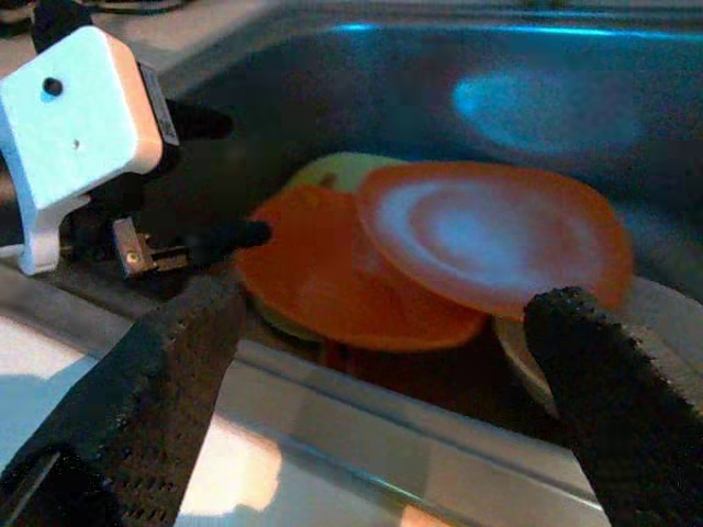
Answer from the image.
In terms of distance to the camera, which is greater: the spot at (414,133) or the spot at (400,225)?
1) the spot at (400,225)
2) the spot at (414,133)
2
What's the straight distance from the grey dish at (669,318) over to the spot at (424,150)?
1) 953 millimetres
2) 255 millimetres
3) 396 millimetres
4) 614 millimetres
2
Tell me if the grey dish at (669,318) is beyond 600 millimetres from the camera.
1) No
2) Yes
1
How far from the camera would you say the spot at (404,30) is?
1) 392 millimetres
2) 249 millimetres
1
Depth estimate for the spot at (424,150), please.
1) 448 millimetres
2) 151 millimetres
3) 260 millimetres
1
Where along the depth axis is the spot at (423,205), counting from the camera?
1) 163 millimetres
2) 76 millimetres
3) 351 millimetres
3
